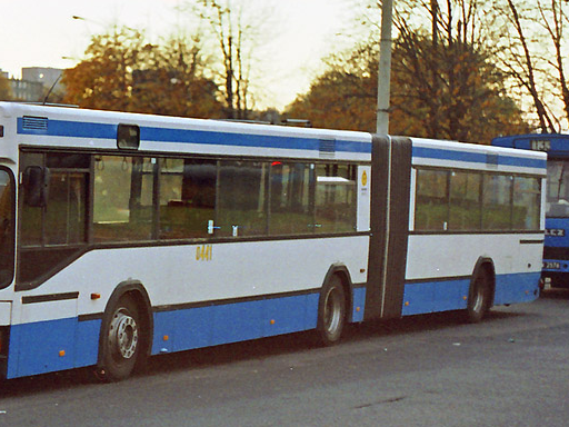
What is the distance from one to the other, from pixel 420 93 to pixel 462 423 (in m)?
35.1

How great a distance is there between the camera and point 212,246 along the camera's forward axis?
14181 millimetres

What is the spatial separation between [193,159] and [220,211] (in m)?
0.80

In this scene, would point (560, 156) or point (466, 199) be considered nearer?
point (466, 199)

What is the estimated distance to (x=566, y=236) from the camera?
26096 mm

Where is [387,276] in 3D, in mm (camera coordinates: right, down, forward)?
(1389, 851, 18074)

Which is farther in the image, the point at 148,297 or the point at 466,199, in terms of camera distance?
the point at 466,199

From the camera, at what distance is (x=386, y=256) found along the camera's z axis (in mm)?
18039

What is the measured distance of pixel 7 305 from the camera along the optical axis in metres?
10.9

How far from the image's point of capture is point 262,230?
1514cm

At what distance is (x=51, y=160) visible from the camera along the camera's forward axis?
38.0 feet

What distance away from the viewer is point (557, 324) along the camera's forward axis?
2076cm

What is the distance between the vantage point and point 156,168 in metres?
13.2

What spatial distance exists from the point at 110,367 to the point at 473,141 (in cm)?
3442

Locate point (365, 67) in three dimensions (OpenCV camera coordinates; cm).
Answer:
(318, -578, 5258)

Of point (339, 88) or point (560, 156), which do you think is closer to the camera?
point (560, 156)

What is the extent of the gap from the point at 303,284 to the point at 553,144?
38.4 ft

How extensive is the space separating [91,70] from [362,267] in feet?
161

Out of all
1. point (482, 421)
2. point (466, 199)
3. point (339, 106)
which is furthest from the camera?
point (339, 106)

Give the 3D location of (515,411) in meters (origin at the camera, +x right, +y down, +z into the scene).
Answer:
(1.96, 1.69, 11.47)

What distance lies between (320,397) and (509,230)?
398 inches

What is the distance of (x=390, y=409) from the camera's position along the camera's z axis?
1135cm

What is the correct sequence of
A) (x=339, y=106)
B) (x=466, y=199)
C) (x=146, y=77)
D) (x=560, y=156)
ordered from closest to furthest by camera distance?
1. (x=466, y=199)
2. (x=560, y=156)
3. (x=339, y=106)
4. (x=146, y=77)
